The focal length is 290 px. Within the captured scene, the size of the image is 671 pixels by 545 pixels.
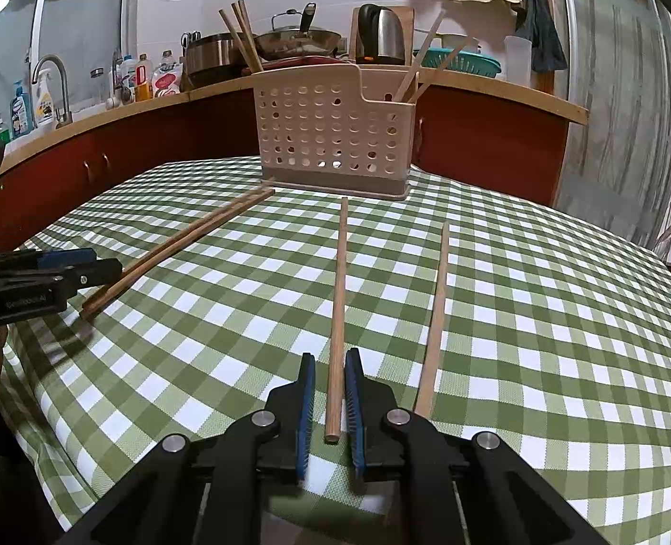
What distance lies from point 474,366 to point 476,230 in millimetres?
165

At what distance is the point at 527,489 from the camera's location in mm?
41

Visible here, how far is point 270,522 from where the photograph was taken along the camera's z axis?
0.072 metres

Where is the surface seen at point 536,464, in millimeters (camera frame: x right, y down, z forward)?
(86, 78, 80)

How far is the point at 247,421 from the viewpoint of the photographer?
7.2 centimetres

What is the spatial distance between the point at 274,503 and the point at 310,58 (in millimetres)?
987

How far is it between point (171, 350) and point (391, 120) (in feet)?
0.890

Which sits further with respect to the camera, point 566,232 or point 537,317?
point 566,232

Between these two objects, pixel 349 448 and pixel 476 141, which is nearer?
pixel 349 448

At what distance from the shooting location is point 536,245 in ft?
0.779

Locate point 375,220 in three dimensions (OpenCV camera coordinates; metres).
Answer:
(0.036, -0.047, 0.263)

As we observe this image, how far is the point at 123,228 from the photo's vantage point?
0.271 meters

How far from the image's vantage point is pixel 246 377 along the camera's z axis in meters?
0.126

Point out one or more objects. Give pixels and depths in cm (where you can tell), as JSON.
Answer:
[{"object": "kettle", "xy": [381, 33]}, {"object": "tap", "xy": [66, 95]}, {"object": "counter", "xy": [136, 111], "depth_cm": 61.8}]

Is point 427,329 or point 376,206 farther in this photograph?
point 376,206

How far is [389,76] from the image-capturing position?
279 mm

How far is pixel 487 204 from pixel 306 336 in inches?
11.26

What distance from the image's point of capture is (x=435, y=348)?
0.433ft
